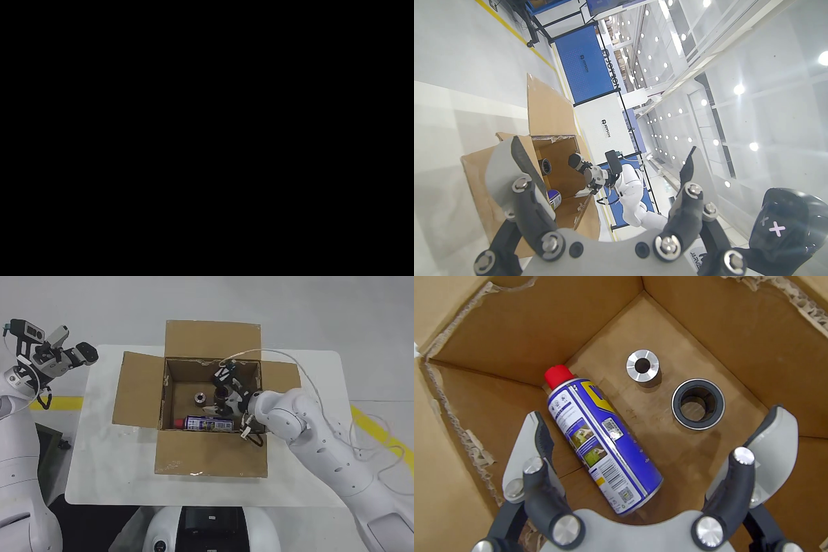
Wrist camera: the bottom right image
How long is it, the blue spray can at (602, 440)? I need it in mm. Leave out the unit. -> 195
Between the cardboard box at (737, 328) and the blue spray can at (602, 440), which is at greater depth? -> blue spray can
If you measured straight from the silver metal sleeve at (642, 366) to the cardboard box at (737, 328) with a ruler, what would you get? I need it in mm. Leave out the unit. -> 109
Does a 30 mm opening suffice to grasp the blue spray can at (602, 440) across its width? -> No
